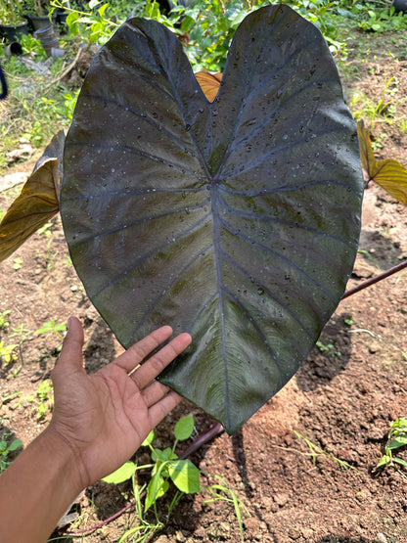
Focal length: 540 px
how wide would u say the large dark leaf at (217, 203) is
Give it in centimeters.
38.9 cm.
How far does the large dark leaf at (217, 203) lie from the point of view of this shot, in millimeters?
727 mm.
